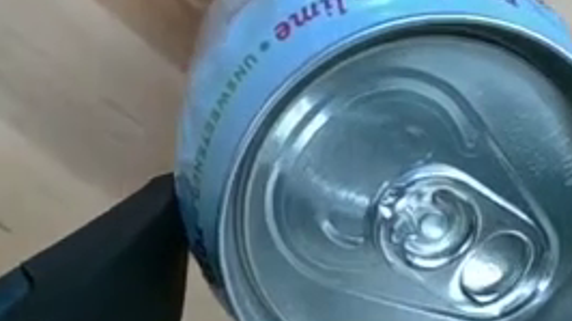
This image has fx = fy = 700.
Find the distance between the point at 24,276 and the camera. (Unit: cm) 7.6
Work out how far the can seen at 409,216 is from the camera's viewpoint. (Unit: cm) 9.2
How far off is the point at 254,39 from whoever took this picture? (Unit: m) 0.092
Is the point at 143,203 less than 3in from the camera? no
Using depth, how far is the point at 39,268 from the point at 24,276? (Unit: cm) 0.2
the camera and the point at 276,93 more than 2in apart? yes
